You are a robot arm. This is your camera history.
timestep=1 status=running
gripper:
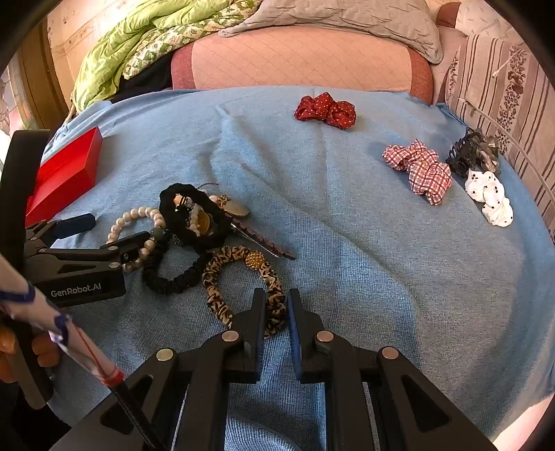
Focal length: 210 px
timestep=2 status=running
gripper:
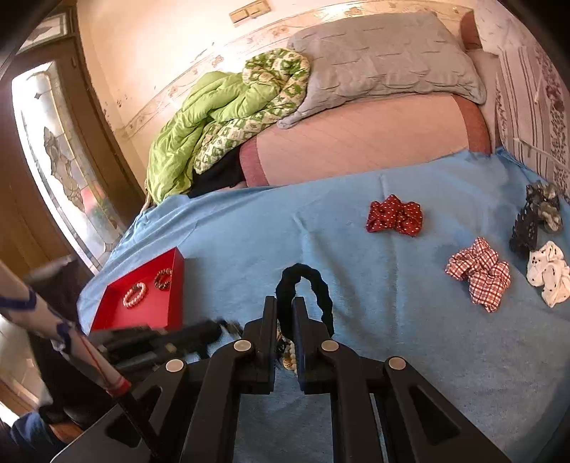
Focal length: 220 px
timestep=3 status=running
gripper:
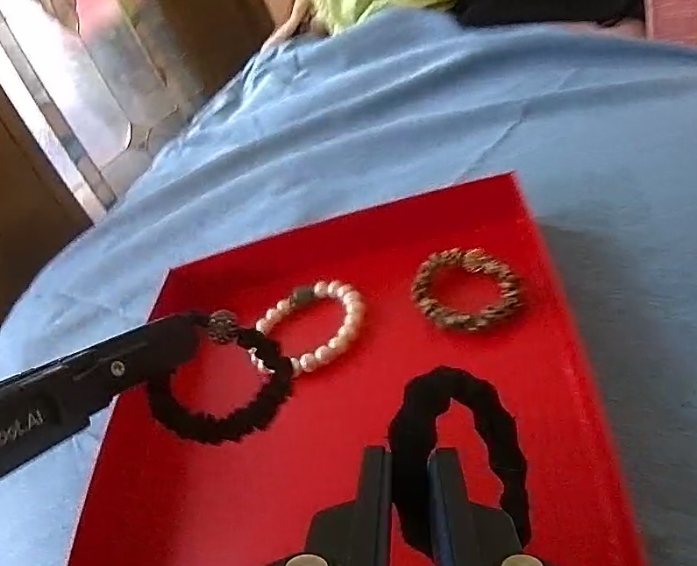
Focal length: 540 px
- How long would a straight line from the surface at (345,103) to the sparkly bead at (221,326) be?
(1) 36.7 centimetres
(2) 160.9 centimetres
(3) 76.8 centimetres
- (1)
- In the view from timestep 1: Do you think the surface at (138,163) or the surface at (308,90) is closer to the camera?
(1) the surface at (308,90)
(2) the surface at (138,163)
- (2)
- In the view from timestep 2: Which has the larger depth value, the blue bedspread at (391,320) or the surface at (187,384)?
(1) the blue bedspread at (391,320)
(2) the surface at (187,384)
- (1)
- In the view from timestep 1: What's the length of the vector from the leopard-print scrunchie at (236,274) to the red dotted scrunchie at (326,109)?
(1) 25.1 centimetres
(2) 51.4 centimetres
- (1)
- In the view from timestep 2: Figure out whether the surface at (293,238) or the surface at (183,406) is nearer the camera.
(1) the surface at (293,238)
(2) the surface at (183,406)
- (2)
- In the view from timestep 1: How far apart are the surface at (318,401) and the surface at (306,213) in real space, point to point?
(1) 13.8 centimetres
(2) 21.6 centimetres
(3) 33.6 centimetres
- (1)
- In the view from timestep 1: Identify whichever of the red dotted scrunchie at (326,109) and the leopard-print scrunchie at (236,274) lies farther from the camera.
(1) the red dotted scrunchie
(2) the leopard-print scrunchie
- (1)
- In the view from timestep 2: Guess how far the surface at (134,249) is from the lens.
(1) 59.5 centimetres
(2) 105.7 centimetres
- (1)
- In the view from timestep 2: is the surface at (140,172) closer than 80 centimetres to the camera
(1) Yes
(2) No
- (2)
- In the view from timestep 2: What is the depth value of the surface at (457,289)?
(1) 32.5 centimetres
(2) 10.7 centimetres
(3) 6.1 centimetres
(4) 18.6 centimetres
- (4)
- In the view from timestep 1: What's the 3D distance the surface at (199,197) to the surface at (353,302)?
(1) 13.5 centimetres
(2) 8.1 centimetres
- (1)
